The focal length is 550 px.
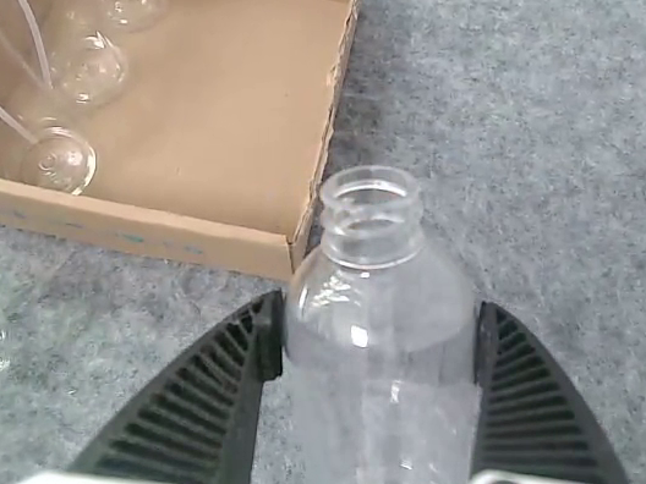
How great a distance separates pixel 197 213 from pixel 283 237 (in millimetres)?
81

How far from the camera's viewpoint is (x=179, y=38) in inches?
12.03

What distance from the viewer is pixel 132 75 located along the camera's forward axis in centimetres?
29.5

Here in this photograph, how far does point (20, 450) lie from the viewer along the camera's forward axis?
0.227 m

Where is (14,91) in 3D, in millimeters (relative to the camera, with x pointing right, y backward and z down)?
(-157, -289, -77)

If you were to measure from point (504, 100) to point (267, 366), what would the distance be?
0.740 feet

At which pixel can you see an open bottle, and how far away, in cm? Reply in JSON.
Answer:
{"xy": [381, 274], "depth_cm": 13.1}

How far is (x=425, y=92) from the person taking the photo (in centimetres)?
29.5

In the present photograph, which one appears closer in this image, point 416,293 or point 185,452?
point 185,452

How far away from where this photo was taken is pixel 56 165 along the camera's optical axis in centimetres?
27.4

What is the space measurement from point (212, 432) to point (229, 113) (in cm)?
21.8

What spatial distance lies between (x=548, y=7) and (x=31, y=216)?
297mm

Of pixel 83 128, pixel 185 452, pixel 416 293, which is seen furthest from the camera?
pixel 83 128

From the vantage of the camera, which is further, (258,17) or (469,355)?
(258,17)

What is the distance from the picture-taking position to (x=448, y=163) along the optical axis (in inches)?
10.94

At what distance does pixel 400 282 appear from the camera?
13.1cm

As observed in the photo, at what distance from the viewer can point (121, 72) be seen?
29.6 cm

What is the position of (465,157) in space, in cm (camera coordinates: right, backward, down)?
(7.3, -27.9, -4.4)
